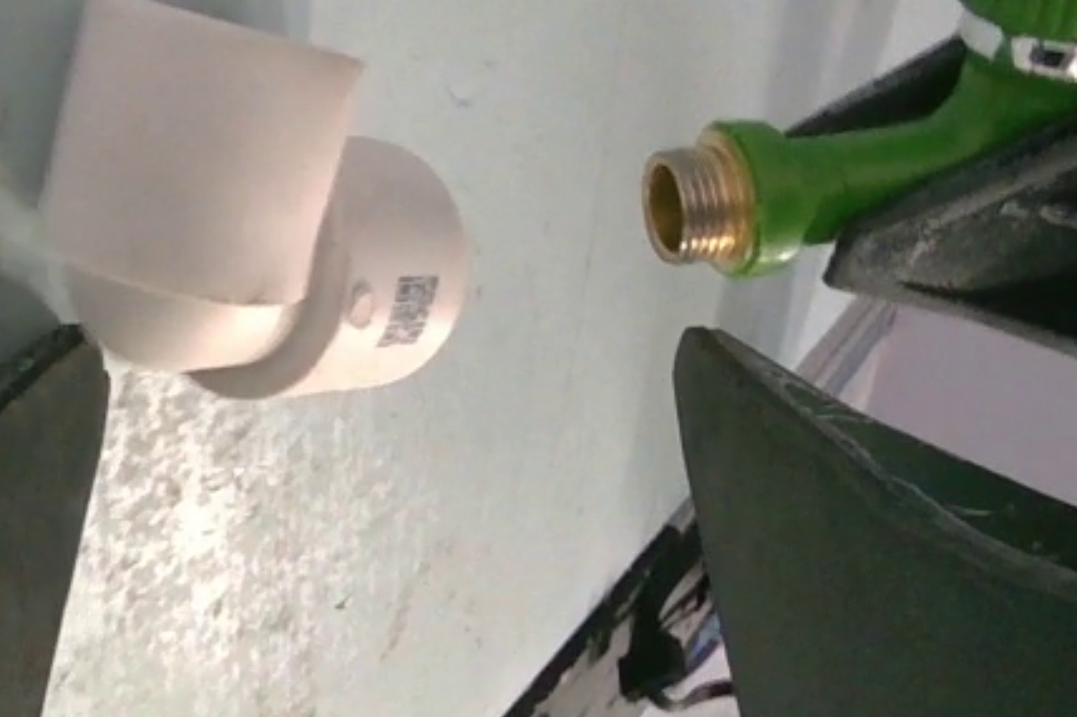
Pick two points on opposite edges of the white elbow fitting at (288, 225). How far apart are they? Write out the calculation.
True size: about 5.8 cm
Opposite edges: (52, 158), (463, 276)
Size in the image = sqrt((463 - 52)^2 + (276 - 158)^2) = 428 px
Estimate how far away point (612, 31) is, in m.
0.255
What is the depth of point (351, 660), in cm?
25.8
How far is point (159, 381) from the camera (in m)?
0.169
